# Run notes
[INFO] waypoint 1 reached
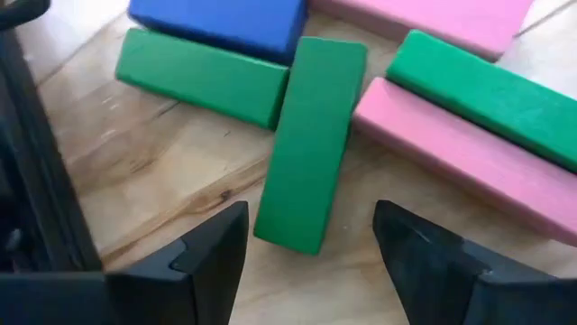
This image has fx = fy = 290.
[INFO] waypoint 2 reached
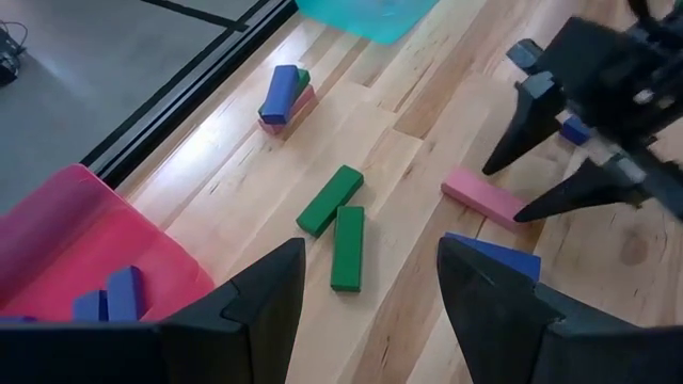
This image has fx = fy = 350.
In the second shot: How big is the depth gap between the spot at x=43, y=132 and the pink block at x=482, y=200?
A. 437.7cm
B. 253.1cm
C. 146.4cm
C. 146.4cm
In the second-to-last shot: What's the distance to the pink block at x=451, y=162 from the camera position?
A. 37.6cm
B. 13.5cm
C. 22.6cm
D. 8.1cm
D. 8.1cm
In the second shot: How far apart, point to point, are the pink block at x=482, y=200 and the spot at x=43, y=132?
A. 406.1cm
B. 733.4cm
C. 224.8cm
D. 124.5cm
C. 224.8cm
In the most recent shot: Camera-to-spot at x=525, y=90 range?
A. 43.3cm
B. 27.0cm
B. 27.0cm
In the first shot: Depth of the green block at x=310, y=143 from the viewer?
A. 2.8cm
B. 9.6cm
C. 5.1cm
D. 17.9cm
B. 9.6cm
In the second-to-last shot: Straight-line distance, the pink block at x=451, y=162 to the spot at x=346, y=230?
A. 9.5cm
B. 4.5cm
B. 4.5cm
